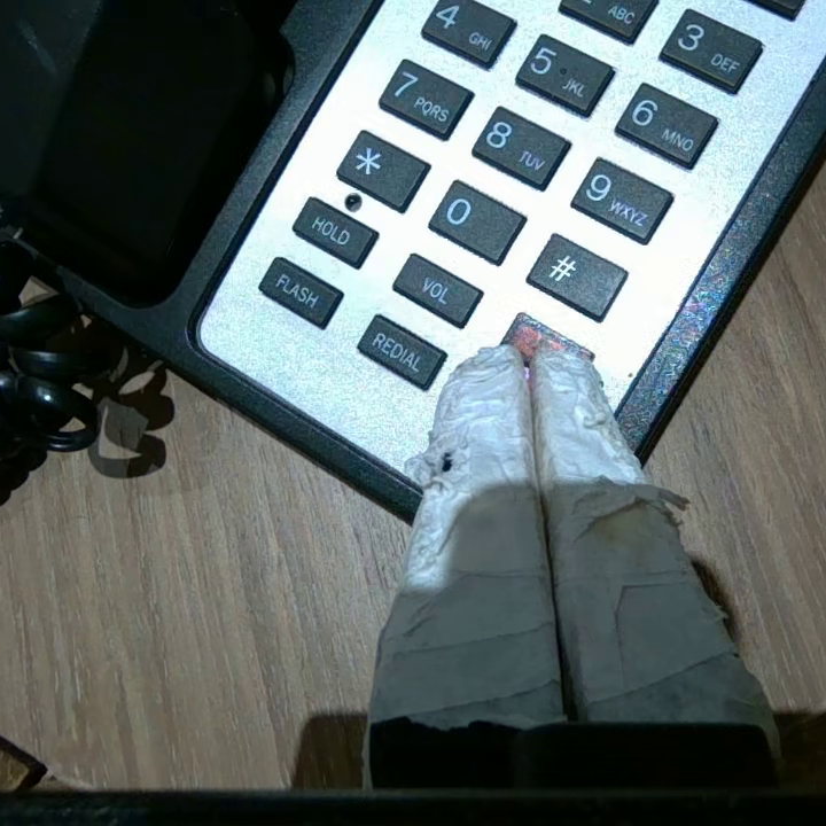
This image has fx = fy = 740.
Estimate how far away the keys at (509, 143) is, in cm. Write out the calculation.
Physical span ≈ 1.5 cm
Opposite edges: (483, 130), (557, 167)
Span in the image = √((557 - 483)² + (167 - 130)²) = 83 px
Depth = focal length × physical span / span in the image = 740 × 1.5 / 83 = 13.4 cm
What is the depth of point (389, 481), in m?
0.129
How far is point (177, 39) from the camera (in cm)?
11.8
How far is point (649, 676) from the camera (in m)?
0.071
